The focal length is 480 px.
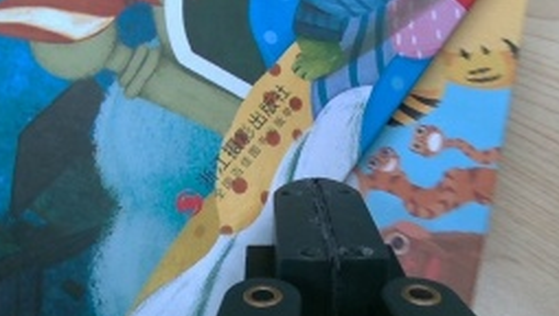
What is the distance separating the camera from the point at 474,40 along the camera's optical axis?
13.9cm

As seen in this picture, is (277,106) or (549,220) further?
(549,220)

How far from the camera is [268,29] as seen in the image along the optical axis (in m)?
0.127

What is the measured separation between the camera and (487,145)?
0.121 meters

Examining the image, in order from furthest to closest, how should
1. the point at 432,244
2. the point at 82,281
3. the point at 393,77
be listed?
the point at 393,77, the point at 432,244, the point at 82,281

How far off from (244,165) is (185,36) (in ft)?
0.112

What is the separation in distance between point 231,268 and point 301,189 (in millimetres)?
20

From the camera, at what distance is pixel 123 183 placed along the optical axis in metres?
0.096

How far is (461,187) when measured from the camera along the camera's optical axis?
116 millimetres

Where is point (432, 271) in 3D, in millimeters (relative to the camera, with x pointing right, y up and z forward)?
(35, -26, 106)

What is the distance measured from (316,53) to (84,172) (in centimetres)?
6.7

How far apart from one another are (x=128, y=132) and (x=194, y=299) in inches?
1.47

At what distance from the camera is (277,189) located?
91 mm

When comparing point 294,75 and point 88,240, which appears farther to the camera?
point 294,75

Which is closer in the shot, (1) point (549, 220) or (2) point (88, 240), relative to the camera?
(2) point (88, 240)

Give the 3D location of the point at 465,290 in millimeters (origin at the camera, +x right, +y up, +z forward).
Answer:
(41, -29, 104)

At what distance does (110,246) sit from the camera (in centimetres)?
9.2

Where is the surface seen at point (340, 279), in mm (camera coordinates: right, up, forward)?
(9, -18, 71)

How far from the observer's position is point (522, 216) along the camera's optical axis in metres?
0.133

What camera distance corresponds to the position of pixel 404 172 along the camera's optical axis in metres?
0.120

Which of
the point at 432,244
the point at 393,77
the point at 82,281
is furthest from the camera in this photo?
the point at 393,77

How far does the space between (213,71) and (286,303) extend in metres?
0.057

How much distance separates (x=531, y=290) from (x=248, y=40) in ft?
0.322
